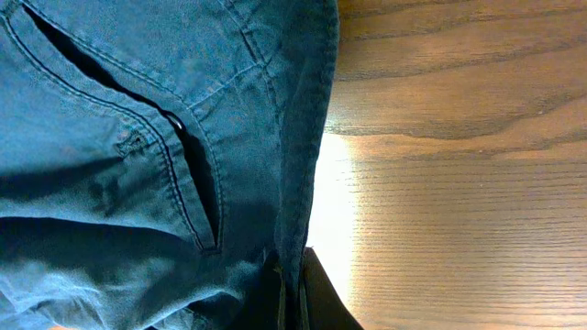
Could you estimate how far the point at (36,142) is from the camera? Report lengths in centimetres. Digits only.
18.0

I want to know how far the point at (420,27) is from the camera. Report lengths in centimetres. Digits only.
12.6

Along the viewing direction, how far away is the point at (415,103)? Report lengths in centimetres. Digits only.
14.5

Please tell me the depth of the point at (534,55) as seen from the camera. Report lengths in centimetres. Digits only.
12.9

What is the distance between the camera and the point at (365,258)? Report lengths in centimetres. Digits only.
21.2

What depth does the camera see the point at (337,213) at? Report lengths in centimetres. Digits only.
19.0

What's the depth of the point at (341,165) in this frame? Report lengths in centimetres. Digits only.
16.9

